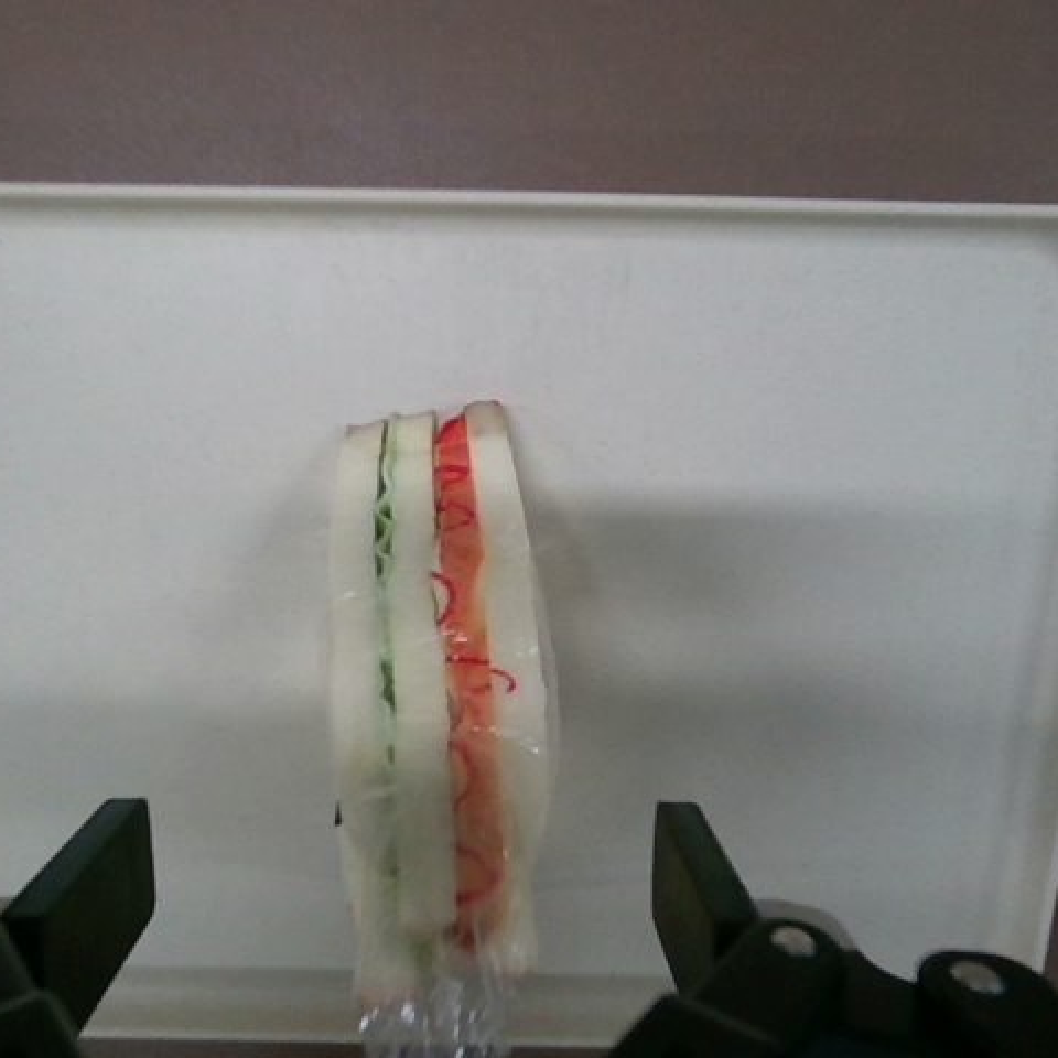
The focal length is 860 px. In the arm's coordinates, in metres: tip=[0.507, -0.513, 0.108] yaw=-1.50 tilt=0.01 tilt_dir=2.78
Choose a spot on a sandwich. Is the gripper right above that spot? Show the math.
Sandwich: at (437, 708)
Spot straight below the gripper: (416, 767)
Offset right in the image ~ 0.004 m
Offset up in the image ~ 0.010 m
Image right, in the arm's axes = (cos(yaw), sin(yaw)) = (cos(-1.50), sin(-1.50)) = (0.071, -0.997)
Image up, in the arm's axes = (-sin(yaw), cos(yaw)) = (0.997, 0.071)
Move = offset right * image right + offset up * image up = 0.004 * (0.071, -0.997) + 0.010 * (0.997, 0.071) = (0.010, -0.003) m
Goal = tip + move = (0.507, -0.513) + (0.010, -0.003) = (0.517, -0.516) m
Length of the move = sqrt(0.010**2 + (-0.003)**2) = 0.010 m
Lined up (within 0.02 m)? 0.010 < 0.02, so yes
